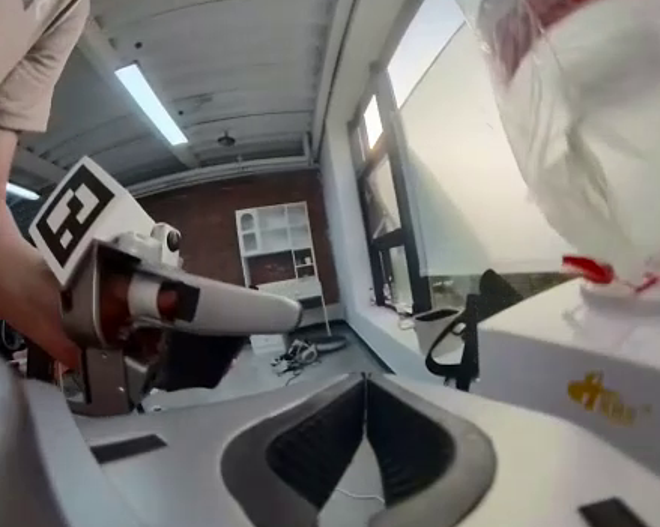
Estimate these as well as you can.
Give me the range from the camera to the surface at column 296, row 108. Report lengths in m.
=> Approximately 2.53 m.
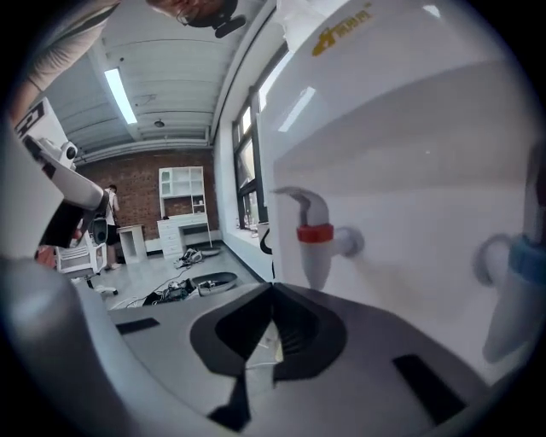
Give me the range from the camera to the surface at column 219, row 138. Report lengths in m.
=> Approximately 2.25 m.
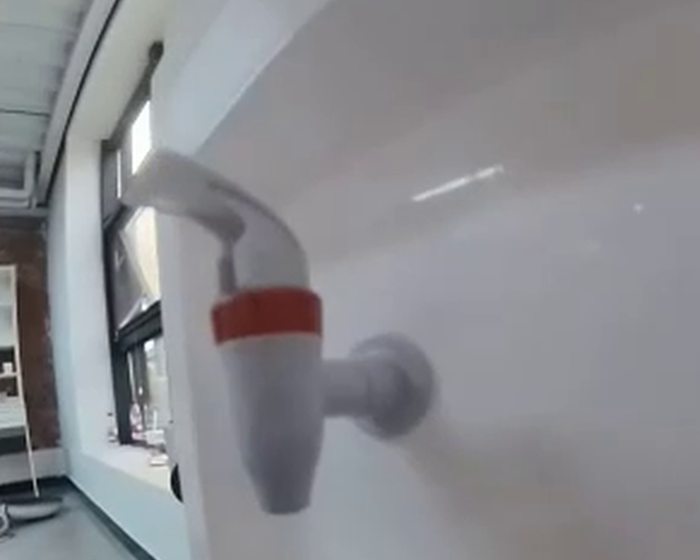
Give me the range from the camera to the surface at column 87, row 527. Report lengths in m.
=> Approximately 1.26 m.
